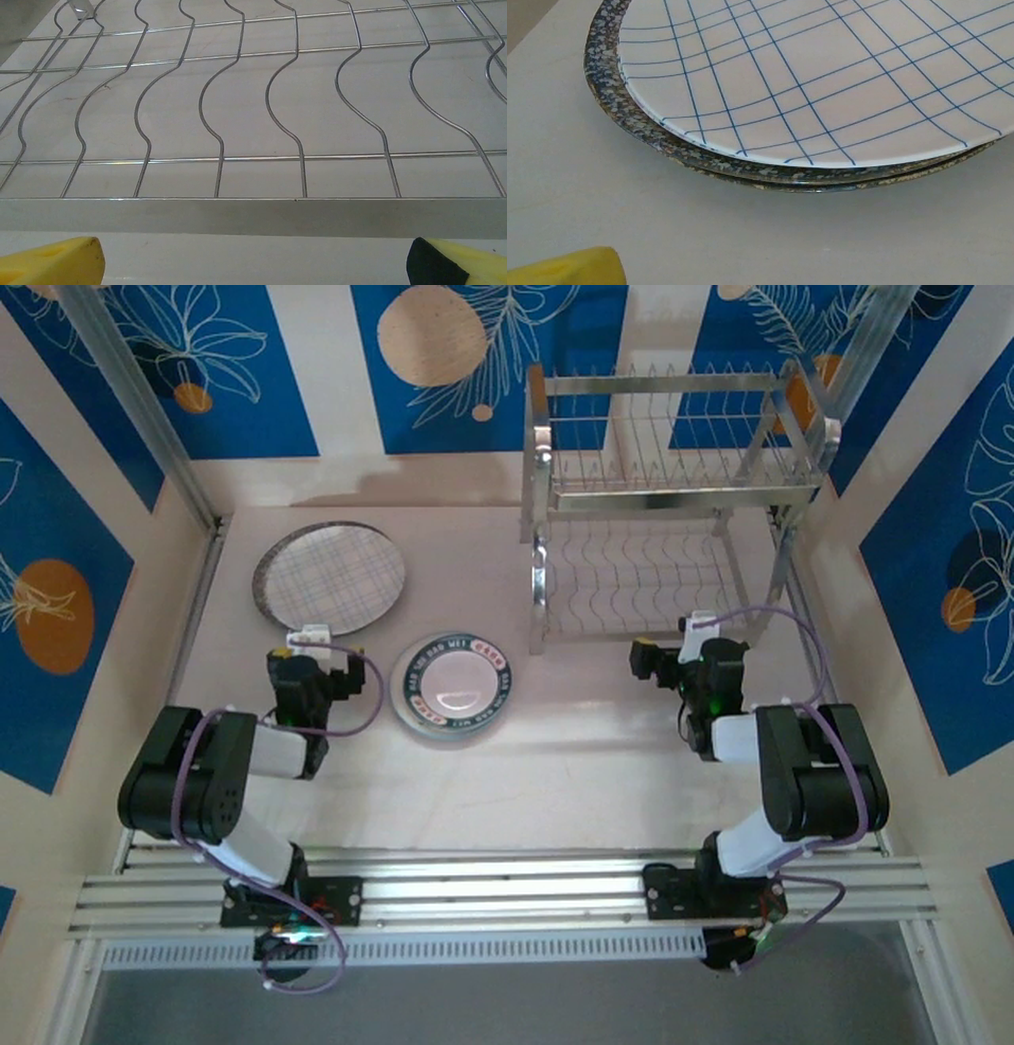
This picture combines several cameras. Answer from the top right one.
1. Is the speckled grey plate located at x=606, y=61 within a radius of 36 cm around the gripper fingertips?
Yes.
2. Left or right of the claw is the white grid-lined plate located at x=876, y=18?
Right.
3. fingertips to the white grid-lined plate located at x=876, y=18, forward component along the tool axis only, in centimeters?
13.9 cm.
